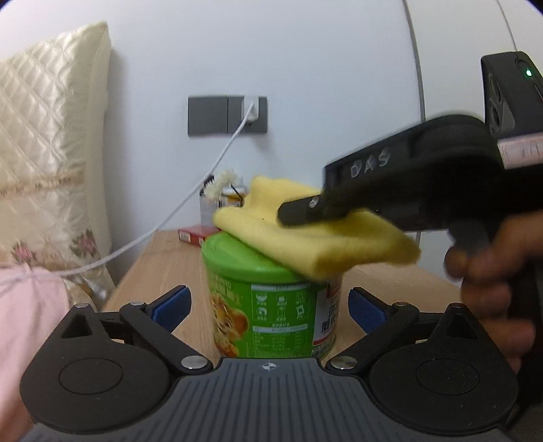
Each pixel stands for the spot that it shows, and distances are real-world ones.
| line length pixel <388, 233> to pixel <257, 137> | 458 mm |
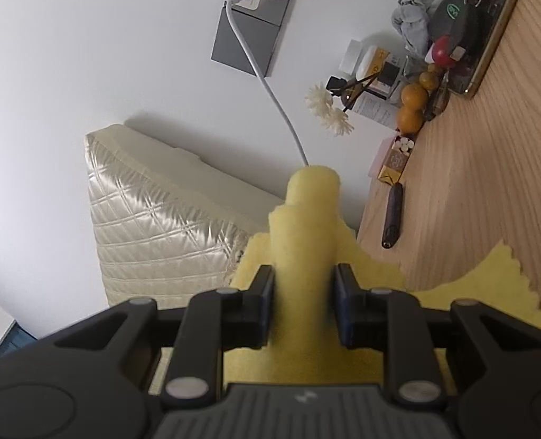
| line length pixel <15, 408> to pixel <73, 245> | 1196 mm |
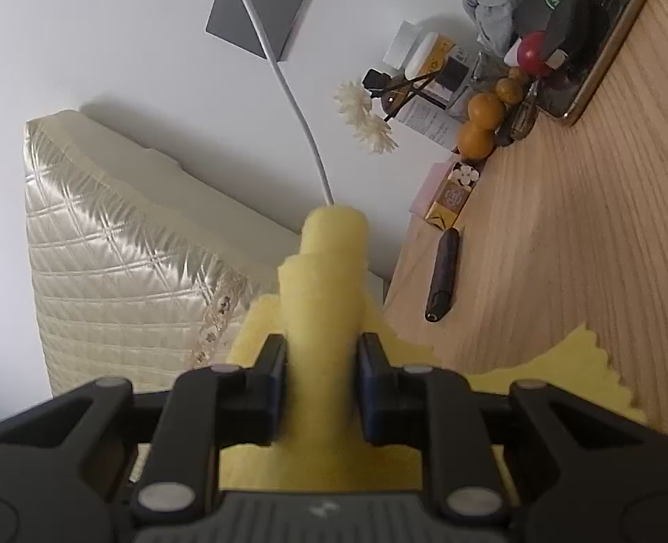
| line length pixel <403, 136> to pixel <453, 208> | 165 mm |
